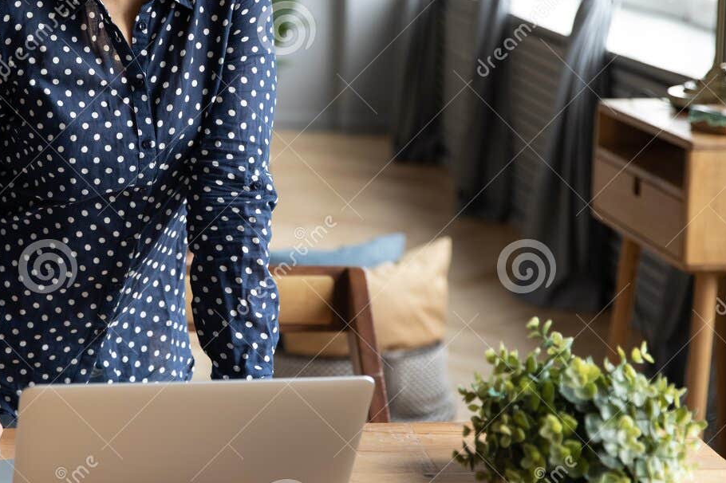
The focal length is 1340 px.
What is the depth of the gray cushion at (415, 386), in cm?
260.0
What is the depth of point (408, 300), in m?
2.57
